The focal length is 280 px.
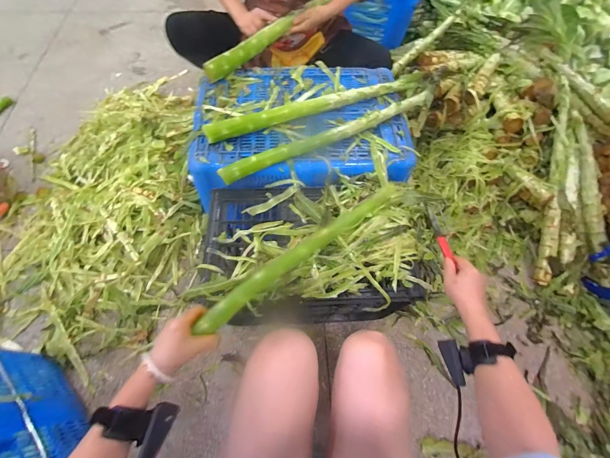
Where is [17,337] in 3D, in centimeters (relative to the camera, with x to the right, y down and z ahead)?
(-85.2, 32.3, 80.2)

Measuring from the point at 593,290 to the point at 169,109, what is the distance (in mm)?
1775

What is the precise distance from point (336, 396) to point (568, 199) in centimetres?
103.9

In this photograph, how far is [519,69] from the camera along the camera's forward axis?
1.071m

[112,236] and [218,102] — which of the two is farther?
[112,236]

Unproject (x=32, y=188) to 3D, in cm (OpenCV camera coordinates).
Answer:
(-102.5, -15.2, 102.2)

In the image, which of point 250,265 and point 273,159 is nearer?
point 250,265

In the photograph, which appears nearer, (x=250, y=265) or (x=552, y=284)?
(x=250, y=265)

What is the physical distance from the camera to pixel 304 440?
1.506 feet

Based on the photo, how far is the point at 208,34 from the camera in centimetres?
100.2

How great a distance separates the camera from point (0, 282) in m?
0.852

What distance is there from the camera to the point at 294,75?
833 millimetres

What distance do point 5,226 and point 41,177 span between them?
8.20 inches

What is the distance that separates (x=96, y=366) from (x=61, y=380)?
0.078m

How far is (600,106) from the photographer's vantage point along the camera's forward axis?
891 mm

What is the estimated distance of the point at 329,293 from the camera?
1.923 ft

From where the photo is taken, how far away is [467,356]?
447mm

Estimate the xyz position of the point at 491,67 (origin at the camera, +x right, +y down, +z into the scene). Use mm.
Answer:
(690, -597, 1043)

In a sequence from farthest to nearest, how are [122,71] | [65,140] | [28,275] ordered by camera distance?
[122,71] > [65,140] > [28,275]

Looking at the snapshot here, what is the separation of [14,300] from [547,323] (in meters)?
1.680

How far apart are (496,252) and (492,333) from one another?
694 millimetres

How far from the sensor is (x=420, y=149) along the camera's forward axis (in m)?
1.037

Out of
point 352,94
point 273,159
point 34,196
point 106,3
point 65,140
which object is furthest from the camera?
point 106,3
